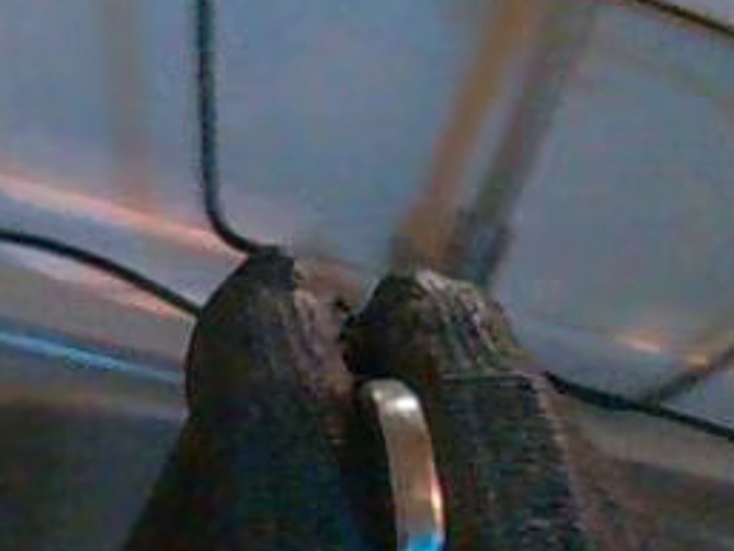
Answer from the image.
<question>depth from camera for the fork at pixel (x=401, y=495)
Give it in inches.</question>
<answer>~2.7 inches</answer>
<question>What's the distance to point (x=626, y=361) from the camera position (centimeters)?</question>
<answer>~61.7 centimeters</answer>
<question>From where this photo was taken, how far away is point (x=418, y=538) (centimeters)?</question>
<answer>~6.7 centimeters</answer>
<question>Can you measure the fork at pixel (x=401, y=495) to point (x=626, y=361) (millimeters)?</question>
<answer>~565 millimeters</answer>
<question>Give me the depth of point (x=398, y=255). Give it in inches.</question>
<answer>~21.5 inches</answer>
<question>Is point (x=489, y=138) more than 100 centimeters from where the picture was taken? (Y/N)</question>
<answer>N</answer>
